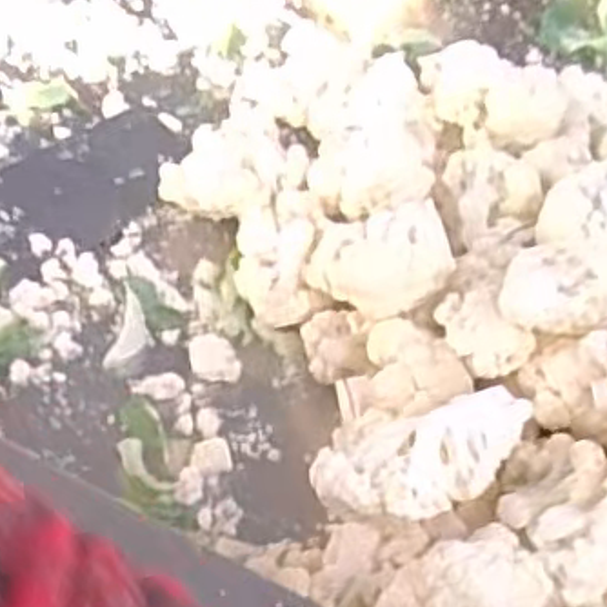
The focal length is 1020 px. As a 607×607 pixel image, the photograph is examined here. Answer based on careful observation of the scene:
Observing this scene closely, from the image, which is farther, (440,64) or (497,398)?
(440,64)

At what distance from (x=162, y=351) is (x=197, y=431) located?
0.068m

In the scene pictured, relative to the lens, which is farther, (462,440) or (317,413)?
(317,413)

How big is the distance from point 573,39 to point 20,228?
1.743 feet

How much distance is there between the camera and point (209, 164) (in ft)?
2.394

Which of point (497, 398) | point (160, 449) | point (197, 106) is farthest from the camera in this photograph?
point (197, 106)

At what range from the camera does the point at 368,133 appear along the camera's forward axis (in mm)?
753

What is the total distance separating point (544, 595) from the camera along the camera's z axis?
1.471ft

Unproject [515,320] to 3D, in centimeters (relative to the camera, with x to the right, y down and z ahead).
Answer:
(11.2, 0.9, 53.7)

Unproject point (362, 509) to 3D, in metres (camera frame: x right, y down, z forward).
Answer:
(0.028, 0.098, 0.483)

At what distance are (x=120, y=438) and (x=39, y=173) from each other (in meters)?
0.231

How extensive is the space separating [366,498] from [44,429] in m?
0.214

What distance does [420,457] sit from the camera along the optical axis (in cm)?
48.8

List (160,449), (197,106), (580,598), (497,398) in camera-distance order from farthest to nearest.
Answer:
1. (197,106)
2. (160,449)
3. (497,398)
4. (580,598)

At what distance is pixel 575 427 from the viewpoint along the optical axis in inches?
21.43

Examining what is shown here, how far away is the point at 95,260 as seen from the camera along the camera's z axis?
68.5 cm

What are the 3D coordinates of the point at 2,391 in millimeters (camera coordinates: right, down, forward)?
(-179, 52, 610)

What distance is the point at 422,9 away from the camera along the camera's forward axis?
3.154ft

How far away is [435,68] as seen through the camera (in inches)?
31.98

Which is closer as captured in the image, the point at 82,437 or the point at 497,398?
the point at 497,398

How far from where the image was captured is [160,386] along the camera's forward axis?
62.2 cm

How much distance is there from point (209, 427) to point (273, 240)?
0.125 metres

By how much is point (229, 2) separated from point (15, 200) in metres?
0.309
